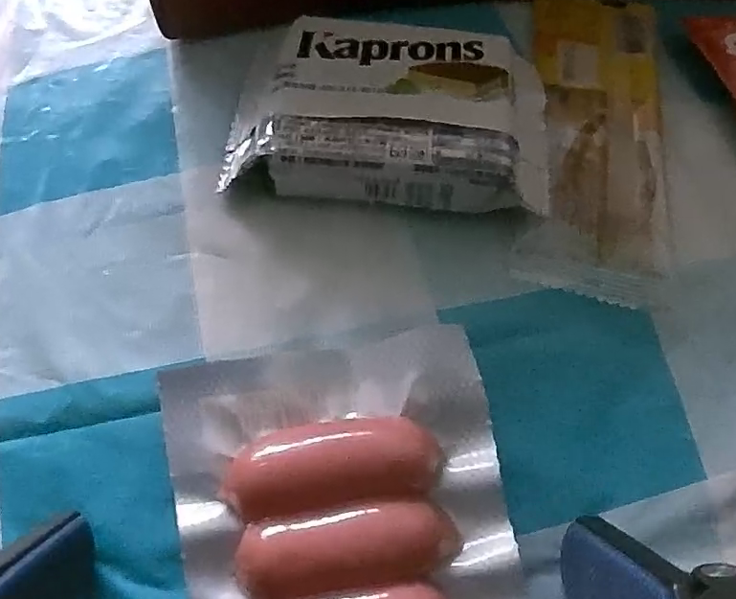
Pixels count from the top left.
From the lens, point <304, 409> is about 5.9 inches away.
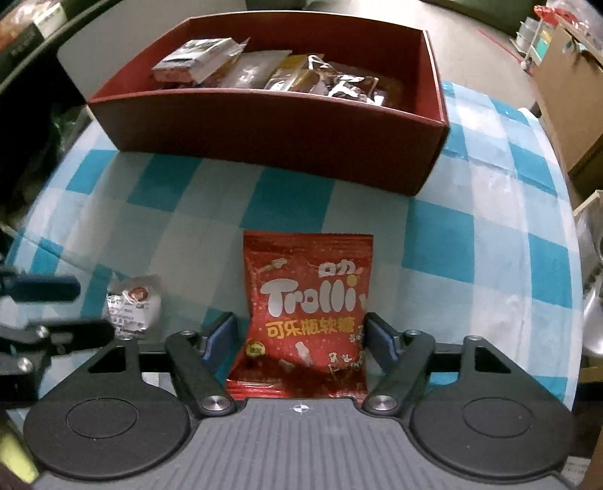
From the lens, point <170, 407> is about 2.0 inches away.
